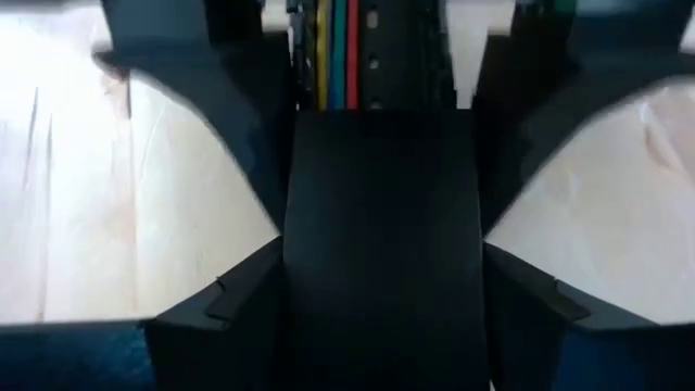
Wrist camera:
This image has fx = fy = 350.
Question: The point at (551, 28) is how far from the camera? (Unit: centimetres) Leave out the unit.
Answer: 7.2

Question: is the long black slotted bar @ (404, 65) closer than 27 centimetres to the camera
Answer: Yes.

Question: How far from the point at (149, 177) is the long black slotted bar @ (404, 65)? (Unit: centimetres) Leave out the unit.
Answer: 12.8

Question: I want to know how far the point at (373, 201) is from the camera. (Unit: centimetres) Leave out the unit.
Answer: 8.6

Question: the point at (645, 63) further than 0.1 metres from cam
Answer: No.

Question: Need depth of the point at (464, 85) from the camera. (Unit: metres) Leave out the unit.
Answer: 0.156

